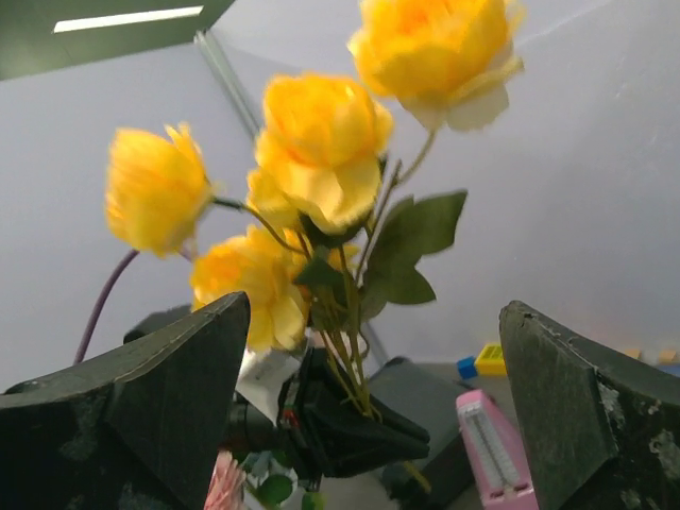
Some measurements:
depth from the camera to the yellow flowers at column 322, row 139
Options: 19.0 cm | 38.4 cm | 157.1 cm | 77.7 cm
19.0 cm
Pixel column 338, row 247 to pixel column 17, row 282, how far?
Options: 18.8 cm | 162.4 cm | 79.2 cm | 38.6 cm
79.2 cm
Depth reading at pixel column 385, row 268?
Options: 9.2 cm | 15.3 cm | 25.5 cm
25.5 cm
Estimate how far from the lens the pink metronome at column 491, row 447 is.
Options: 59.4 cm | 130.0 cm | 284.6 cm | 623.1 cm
59.4 cm
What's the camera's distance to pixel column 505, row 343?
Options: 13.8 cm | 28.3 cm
13.8 cm
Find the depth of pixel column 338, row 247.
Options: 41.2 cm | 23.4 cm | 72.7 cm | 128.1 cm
23.4 cm
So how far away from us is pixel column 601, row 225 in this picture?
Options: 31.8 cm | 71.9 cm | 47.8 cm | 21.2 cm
71.9 cm
